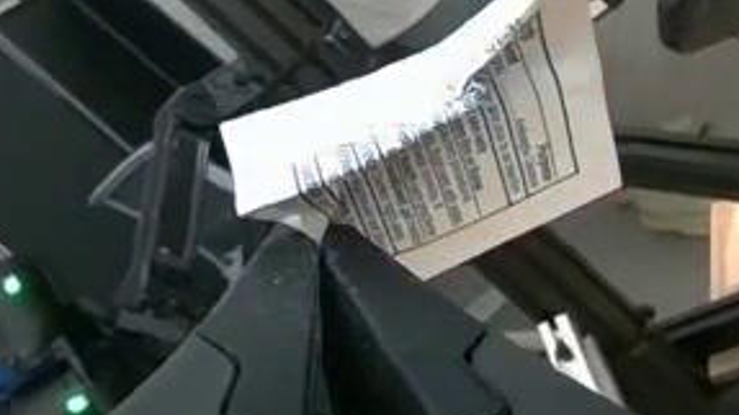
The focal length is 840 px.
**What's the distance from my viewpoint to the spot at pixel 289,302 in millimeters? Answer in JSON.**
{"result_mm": 83}

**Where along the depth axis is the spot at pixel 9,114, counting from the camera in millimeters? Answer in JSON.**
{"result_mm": 2730}

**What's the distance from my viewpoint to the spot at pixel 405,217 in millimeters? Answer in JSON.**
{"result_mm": 116}

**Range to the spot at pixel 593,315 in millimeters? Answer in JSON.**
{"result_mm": 469}

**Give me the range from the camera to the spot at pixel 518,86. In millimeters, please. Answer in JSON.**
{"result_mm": 114}

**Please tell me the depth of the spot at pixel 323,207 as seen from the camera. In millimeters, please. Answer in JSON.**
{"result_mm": 111}

